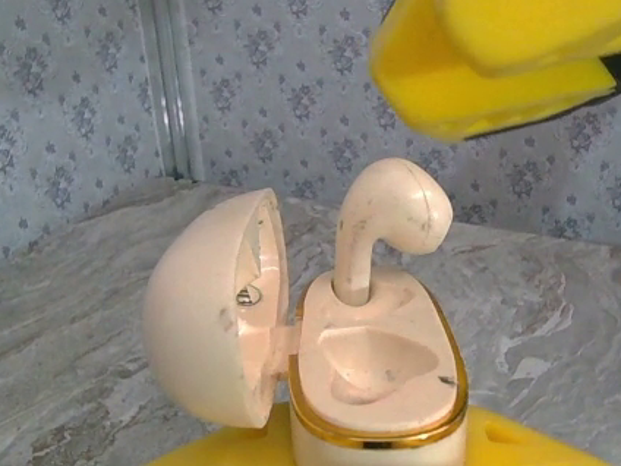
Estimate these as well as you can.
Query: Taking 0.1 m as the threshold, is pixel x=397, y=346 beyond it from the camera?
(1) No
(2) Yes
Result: 1
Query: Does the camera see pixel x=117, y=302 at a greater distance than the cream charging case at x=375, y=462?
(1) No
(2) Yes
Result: 2
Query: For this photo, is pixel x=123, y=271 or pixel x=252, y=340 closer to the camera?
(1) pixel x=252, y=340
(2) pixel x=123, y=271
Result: 1
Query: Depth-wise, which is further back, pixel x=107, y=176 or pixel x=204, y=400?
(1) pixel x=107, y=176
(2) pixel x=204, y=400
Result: 1
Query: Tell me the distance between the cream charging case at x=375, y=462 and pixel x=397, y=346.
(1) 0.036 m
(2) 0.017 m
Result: 2
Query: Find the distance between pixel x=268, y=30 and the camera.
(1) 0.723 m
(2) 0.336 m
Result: 1
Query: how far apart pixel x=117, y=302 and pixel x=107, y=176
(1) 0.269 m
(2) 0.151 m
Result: 1
